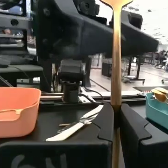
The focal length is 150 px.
How far is the spot at pixel (79, 104) from the gold fork near (116, 55)? Answer: about 0.443 m
How much distance separates the camera from the gold fork near (116, 55)? Answer: about 0.105 m
The spot at pixel (166, 63) to the spot at pixel (31, 122), how far? Answer: about 4.948 m
The spot at pixel (31, 122) or the spot at pixel (117, 125), farther from camera? Answer: the spot at pixel (31, 122)
The spot at pixel (117, 125) from the spot at pixel (160, 67), distance? Answer: about 5.334 m
How do the spot at pixel (79, 104) and the spot at pixel (166, 63) compare, which is closer to the camera? Answer: the spot at pixel (79, 104)
Depth-wise, which is further back, the spot at pixel (160, 67) or the spot at pixel (66, 21)? Answer: the spot at pixel (160, 67)
